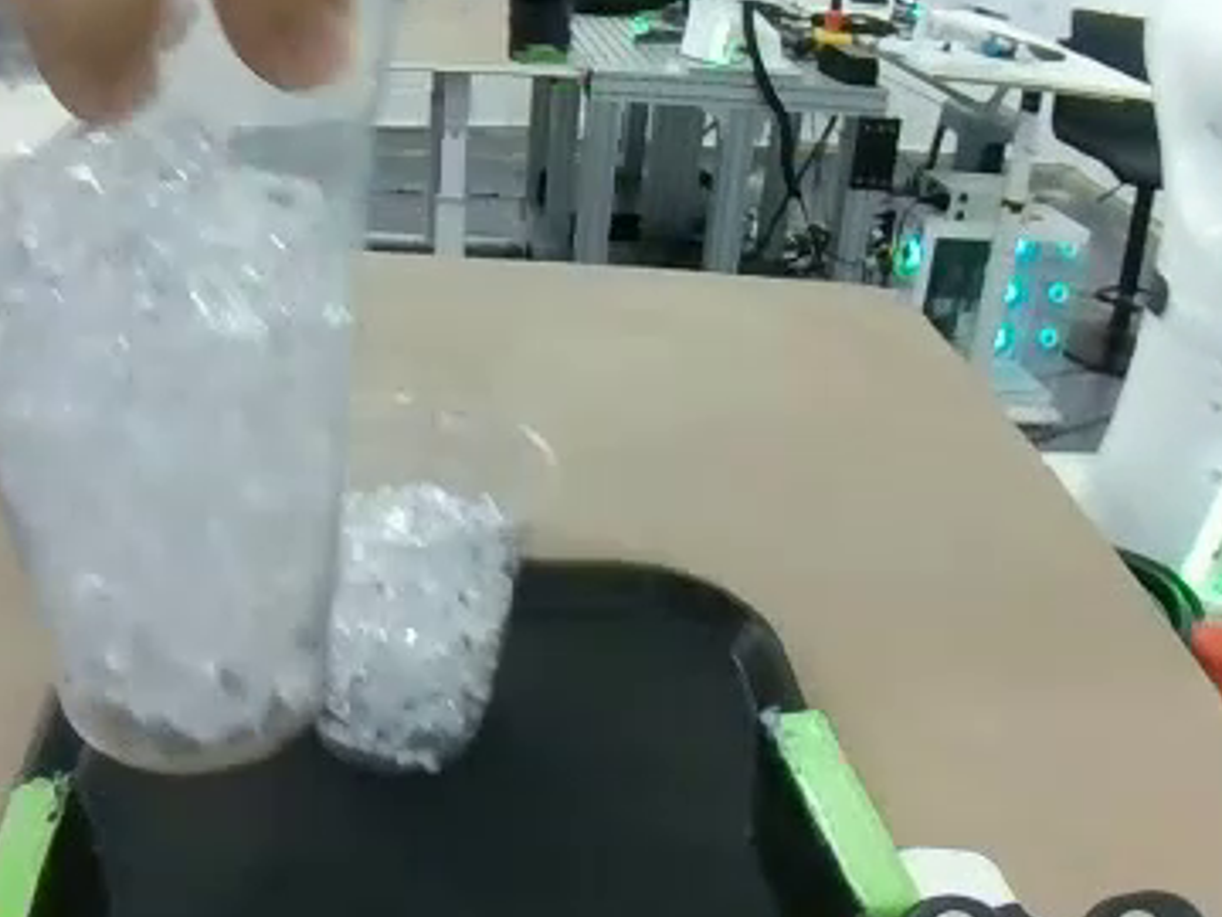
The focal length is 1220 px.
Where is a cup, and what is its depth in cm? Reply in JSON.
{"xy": [409, 677], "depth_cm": 37.3}
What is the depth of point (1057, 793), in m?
0.399
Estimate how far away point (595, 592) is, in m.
0.488
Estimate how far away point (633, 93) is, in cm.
226.9
